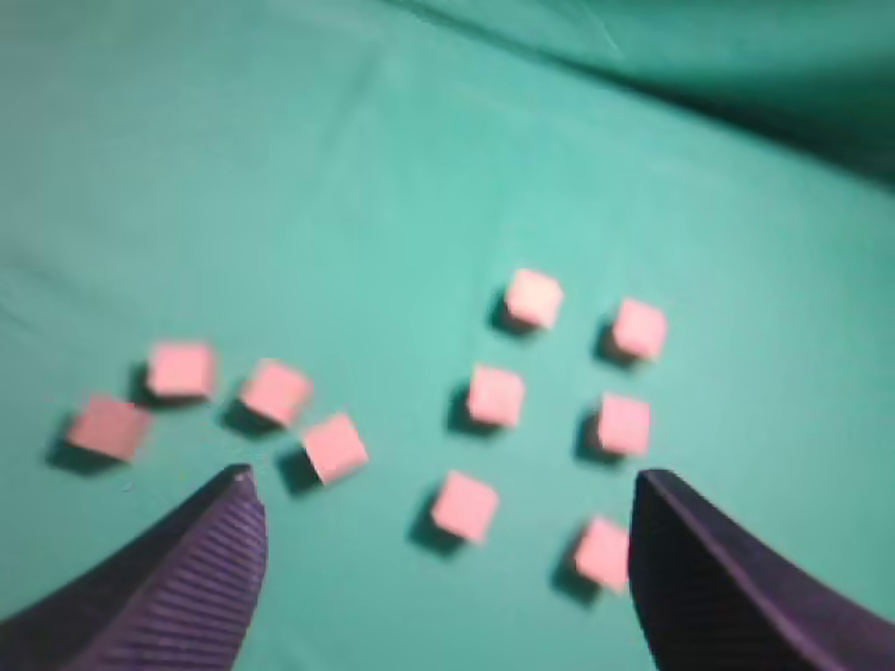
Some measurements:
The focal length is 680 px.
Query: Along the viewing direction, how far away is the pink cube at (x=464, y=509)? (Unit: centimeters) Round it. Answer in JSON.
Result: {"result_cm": 41}
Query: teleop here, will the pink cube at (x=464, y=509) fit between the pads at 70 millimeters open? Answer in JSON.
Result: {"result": true}
